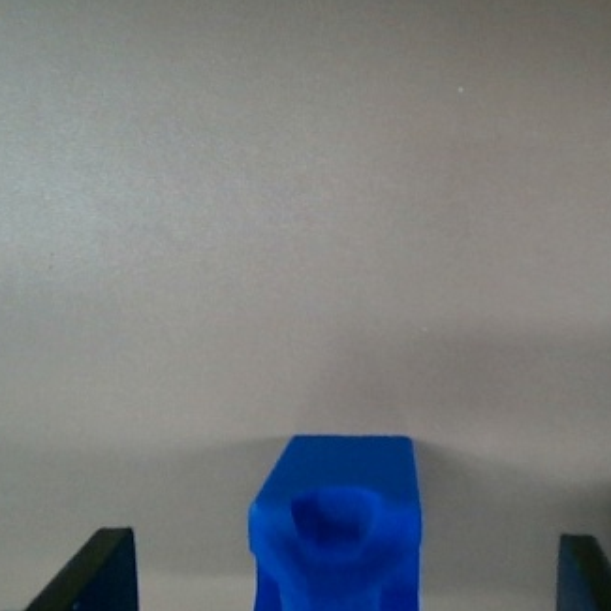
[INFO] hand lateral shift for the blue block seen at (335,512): 9 mm left
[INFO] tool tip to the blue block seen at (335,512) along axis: 39 mm
